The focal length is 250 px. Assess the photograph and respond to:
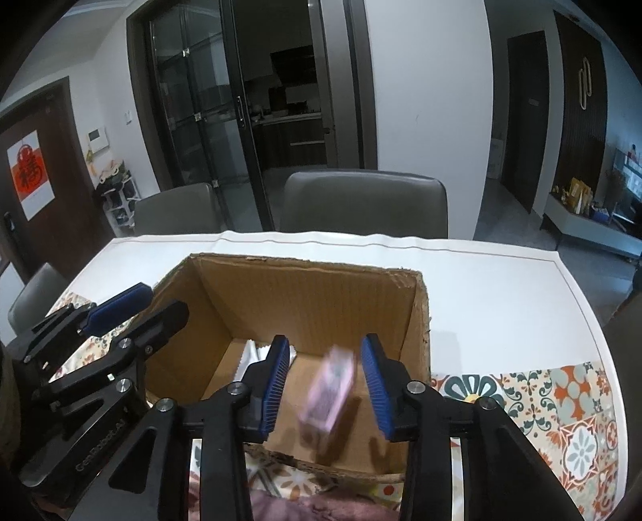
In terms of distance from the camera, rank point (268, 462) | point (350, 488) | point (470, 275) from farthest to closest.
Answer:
point (470, 275) > point (268, 462) > point (350, 488)

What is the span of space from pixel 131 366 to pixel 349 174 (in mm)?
511

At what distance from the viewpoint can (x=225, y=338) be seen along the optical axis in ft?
0.99

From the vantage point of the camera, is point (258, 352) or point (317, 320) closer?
point (317, 320)

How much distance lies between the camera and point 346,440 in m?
0.21

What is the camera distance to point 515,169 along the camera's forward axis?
82.79 inches

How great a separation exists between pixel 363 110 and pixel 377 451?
4.034 ft

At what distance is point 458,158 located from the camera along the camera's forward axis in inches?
38.97

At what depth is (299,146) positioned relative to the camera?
9.517 feet

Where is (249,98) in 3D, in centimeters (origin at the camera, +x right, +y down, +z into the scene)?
(-108.1, -256.1, 276.8)

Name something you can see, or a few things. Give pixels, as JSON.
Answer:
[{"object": "box", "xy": [417, 320]}]

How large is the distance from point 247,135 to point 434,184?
1216 millimetres

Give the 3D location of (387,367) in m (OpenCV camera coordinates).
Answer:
(0.025, 0.037, 0.092)

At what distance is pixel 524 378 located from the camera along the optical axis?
22.1cm

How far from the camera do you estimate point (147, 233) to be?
2.153 feet

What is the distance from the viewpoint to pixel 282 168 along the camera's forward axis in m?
3.14

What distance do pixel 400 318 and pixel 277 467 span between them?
19.7 centimetres

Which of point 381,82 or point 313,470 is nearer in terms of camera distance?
point 313,470
